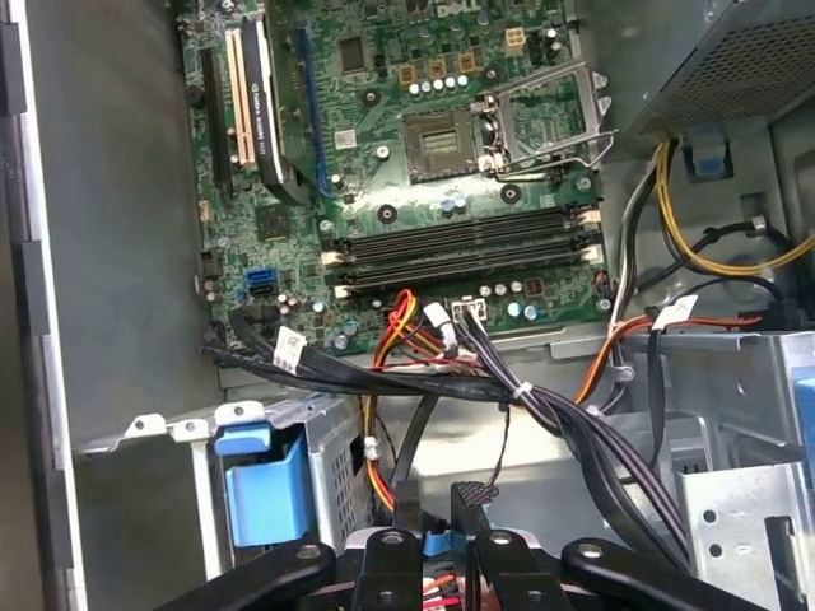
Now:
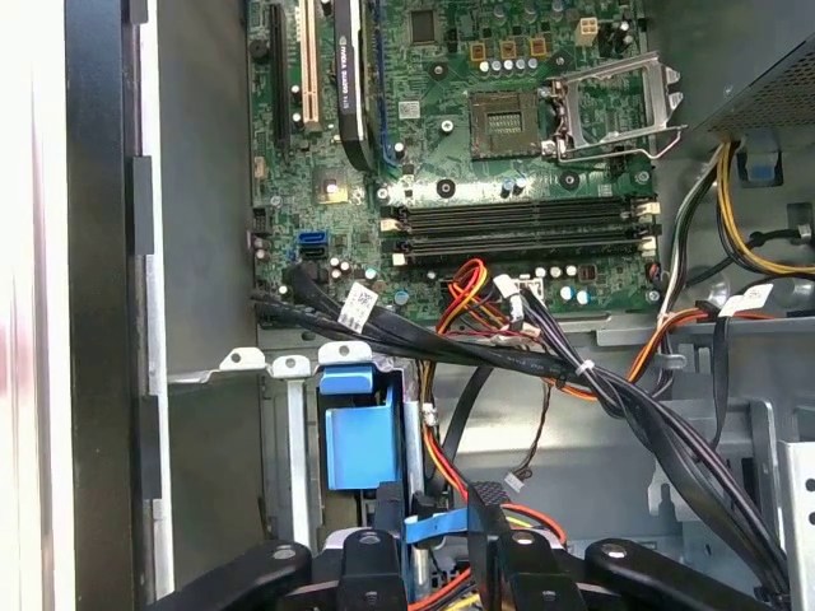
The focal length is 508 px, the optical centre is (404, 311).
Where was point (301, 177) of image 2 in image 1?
[246, 216]
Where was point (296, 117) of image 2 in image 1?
[233, 159]
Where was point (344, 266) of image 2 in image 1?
[292, 302]
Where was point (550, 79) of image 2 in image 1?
[482, 94]
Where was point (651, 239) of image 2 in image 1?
[592, 249]
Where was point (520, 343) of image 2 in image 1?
[460, 368]
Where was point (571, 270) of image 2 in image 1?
[516, 286]
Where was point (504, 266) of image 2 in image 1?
[451, 288]
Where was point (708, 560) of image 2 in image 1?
hidden
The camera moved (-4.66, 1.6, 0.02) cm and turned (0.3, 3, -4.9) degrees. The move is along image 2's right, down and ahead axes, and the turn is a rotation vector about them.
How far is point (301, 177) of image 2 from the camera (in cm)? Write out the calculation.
In image 1: (246, 216)
Lens distortion: small
With the camera's turn undone = (246, 216) rotated by (-0.3, -3, 4.9) degrees = (225, 203)
Shift in x = 225 - 301 = -76 px
Pixels from centre = 225 - 404 = -179 px
Depth = (focal length * move right - pixels from centre * move ahead) / shift = (508 * (-4.66) - (-179) * 0.02) / (-76) = (-2367.28 - (-3.58)) / (-76) = -2363.7 / (-76) = 31.1 cm
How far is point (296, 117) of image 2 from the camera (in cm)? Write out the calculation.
In image 1: (233, 159)
Lens distortion: small
With the camera's turn undone = (233, 159) rotated by (-0.3, -3, 4.9) degrees = (217, 144)
Shift in x = 217 - 296 = -79 px
Pixels from centre = 217 - 404 = -187 px
Depth = (focal length * move right - pixels from centre * move ahead) / shift = (508 * (-4.66) - (-187) * 0.02) / (-79) = (-2367.28 - (-3.74)) / (-79) = -2363.54 / (-79) = 29.9 cm
